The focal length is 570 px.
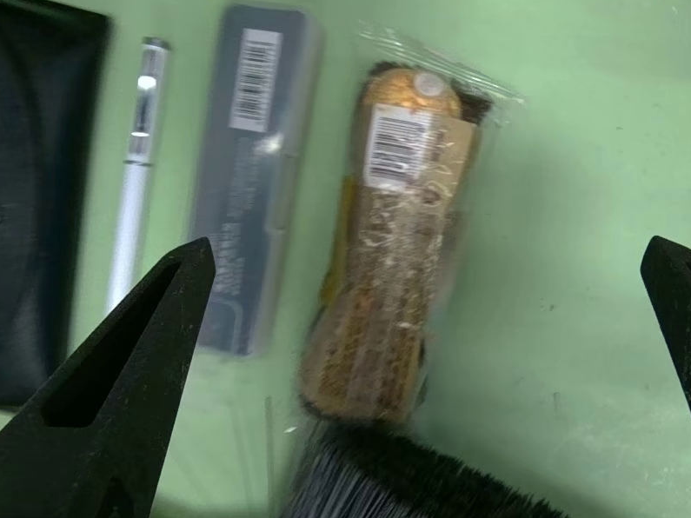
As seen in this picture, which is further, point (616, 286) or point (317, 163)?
point (317, 163)

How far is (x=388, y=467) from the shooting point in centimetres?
17.3

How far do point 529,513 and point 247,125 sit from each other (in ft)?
0.54

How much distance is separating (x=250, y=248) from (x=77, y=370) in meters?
0.12

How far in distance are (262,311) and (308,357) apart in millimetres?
33

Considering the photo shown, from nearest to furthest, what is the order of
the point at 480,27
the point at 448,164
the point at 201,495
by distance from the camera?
the point at 448,164, the point at 480,27, the point at 201,495

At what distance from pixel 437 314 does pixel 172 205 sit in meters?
0.11

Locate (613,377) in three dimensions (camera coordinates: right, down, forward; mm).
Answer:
(94, 42, 192)

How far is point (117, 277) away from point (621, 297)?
19.1cm

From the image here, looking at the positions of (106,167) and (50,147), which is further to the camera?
(106,167)

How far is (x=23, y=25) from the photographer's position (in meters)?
0.21

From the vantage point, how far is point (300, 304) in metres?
0.22

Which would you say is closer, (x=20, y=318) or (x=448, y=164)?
(x=448, y=164)

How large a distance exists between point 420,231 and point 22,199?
14.8 centimetres

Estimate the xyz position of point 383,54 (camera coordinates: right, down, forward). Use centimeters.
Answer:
(1.4, -7.5, 21.1)

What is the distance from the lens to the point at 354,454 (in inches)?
6.85

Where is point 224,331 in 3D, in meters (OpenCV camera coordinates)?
(-0.044, 0.027, 0.210)

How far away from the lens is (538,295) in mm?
198

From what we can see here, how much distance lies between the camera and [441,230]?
0.17 metres

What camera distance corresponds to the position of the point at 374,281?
0.569 ft

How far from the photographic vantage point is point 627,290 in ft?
0.62

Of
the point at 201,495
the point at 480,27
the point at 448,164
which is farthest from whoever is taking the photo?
the point at 201,495

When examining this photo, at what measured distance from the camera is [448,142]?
6.73 inches
